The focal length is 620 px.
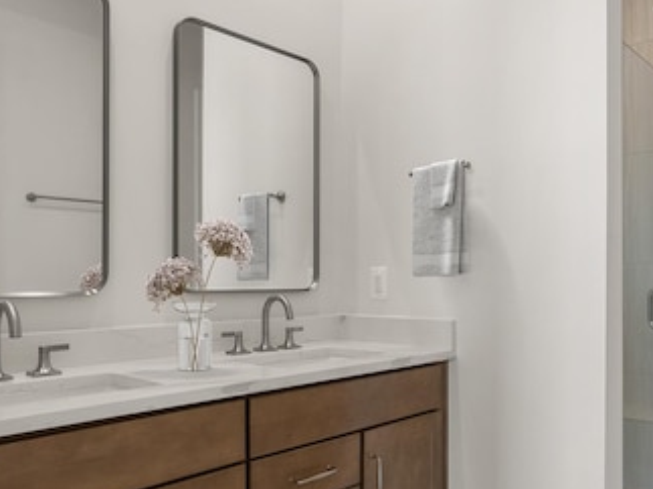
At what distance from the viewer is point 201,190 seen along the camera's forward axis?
2.11m

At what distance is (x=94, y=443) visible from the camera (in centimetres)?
126

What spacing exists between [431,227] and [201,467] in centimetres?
110

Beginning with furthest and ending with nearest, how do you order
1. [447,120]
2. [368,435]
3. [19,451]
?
[447,120], [368,435], [19,451]

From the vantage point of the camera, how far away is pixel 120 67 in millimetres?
1985

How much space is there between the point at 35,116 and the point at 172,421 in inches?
37.2

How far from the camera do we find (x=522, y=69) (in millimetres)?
1975

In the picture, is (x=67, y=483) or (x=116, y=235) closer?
(x=67, y=483)

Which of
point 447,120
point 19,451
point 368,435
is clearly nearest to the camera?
point 19,451

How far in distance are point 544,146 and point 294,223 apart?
97 centimetres

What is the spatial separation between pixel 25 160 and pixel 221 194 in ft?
1.89

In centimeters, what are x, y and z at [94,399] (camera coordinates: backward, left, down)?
(-135, 46, 32)

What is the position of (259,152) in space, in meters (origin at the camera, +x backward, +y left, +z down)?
(-2.31, 0.22, -0.32)

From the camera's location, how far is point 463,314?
2.11 m

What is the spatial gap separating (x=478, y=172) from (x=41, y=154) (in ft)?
4.27

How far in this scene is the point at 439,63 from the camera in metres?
2.25

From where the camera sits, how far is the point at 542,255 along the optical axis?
1.88 metres

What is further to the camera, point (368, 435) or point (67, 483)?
point (368, 435)

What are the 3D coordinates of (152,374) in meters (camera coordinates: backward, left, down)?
(-1.68, 0.44, 0.34)

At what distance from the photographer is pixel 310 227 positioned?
2.43 metres

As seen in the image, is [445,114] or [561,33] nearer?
[561,33]

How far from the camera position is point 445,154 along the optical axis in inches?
86.8

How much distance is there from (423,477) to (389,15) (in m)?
1.73
